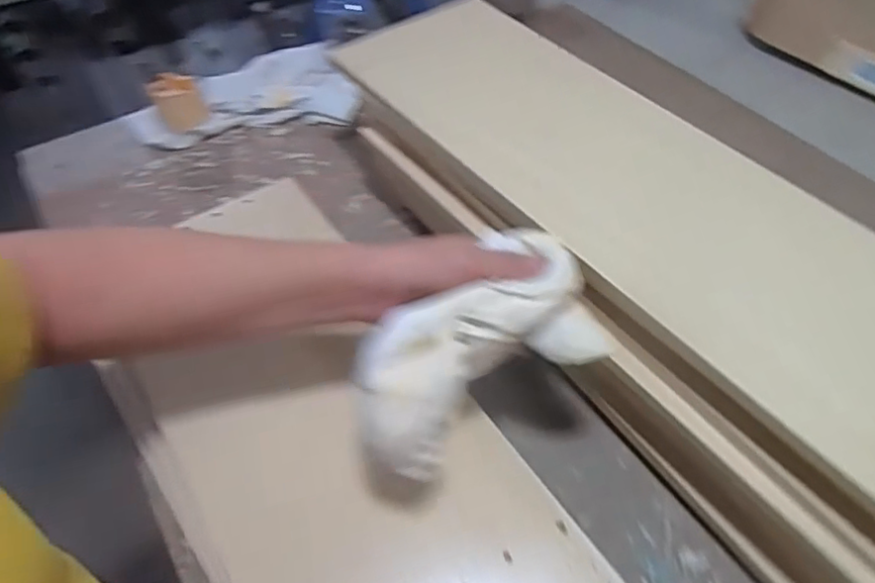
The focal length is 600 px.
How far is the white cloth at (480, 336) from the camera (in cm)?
39.1
